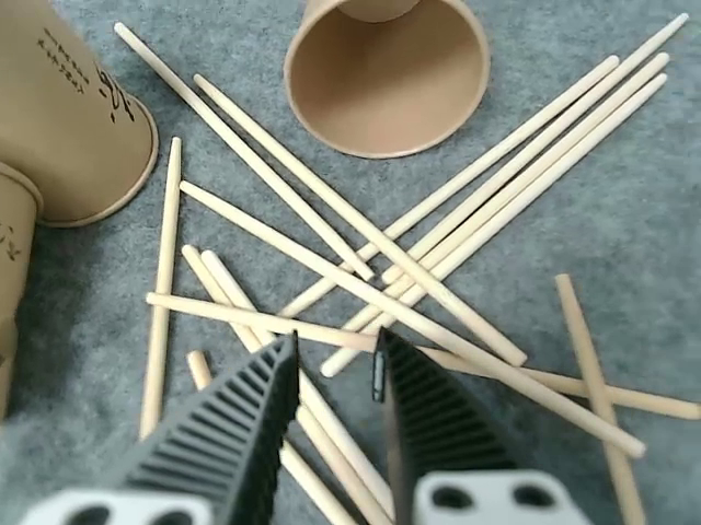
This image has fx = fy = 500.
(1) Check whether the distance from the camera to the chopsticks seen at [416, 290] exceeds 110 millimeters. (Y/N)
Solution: Y.
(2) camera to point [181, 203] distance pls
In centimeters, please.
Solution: 18.5 centimeters or so.
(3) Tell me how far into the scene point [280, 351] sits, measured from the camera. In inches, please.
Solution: Around 4.6 inches.
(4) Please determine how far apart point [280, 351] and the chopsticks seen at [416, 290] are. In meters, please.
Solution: About 0.067 meters, straight-line.
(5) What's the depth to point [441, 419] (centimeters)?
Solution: That's 9.3 centimeters.
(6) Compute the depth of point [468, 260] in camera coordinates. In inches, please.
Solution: The camera is 6.9 inches from point [468, 260].
